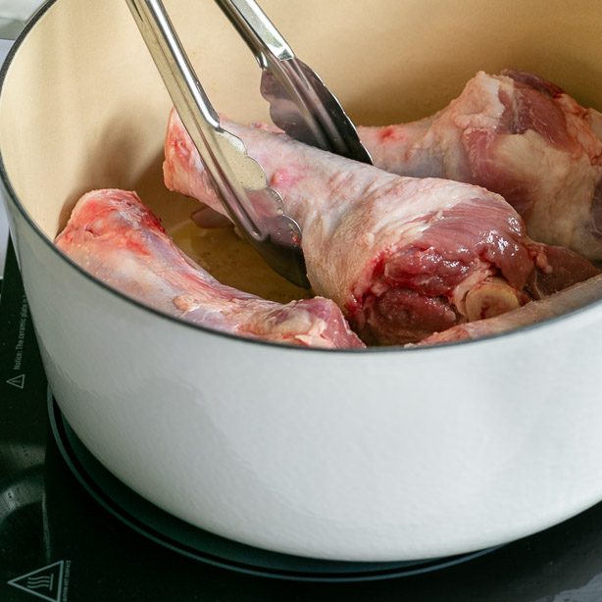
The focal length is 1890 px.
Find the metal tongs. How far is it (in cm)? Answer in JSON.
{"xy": [276, 86], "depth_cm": 75.3}
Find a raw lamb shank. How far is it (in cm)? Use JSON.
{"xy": [390, 236], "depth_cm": 68.7}
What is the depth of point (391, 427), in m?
0.556
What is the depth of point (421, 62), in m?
0.791
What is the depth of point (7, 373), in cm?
69.9
